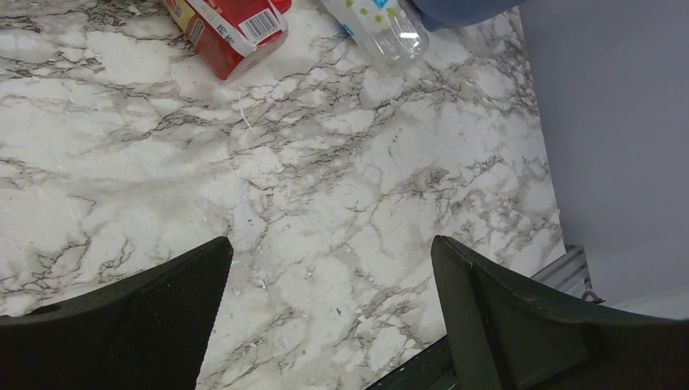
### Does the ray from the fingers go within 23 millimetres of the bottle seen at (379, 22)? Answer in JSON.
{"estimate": false}

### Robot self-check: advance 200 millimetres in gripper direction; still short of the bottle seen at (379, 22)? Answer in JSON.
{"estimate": true}

